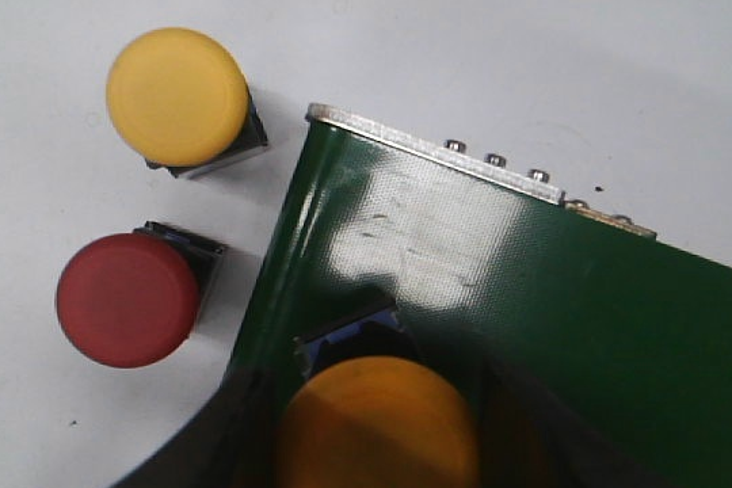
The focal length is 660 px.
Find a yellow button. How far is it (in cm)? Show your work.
Location: (176, 90)
Edge pixels: (127, 47), (227, 147)
Span in the image = √((227 − 127)² + (147 − 47)²) = 141 px
Real span ≈ 3.8 cm
Distance = focal length × real span ÷ span in the image = 660 × 3.8 ÷ 141 = 17.8 cm
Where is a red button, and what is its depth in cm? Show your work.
Location: (128, 293)
Edge pixels: (64, 331), (189, 269)
Span in the image = √((189 − 64)² + (331 − 269)²) = 140 px
Real span ≈ 3.8 cm
Distance = focal length × real span ÷ span in the image = 660 × 3.8 ÷ 140 = 17.9 cm
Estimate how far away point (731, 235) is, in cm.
28.5
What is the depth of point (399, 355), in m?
0.153
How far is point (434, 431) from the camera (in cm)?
12.1
